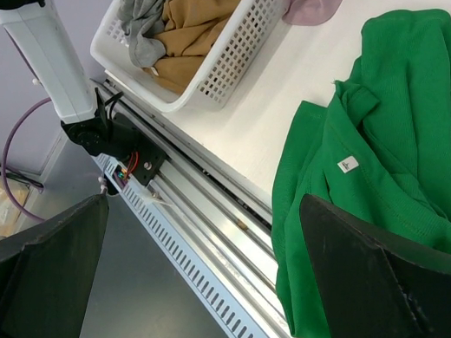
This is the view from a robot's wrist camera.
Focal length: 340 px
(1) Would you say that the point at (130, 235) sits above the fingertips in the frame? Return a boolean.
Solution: False.
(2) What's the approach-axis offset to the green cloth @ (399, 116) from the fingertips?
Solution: It's 16.5 cm.
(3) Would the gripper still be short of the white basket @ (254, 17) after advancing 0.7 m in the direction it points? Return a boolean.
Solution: False
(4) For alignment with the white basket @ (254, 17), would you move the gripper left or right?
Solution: Right, as far as I can tell.
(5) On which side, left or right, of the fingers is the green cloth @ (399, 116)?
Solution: Right, no doubt.
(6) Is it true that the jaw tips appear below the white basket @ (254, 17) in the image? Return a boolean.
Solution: True.
